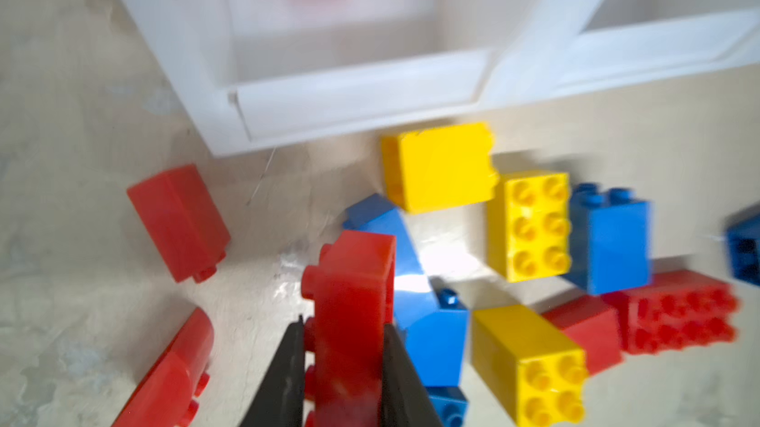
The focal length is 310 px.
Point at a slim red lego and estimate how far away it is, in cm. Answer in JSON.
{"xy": [161, 407], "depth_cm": 12.0}
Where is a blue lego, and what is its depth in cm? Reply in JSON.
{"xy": [607, 218], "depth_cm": 14.1}
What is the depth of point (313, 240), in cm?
15.5
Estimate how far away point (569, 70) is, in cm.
12.2
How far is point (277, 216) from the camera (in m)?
0.152
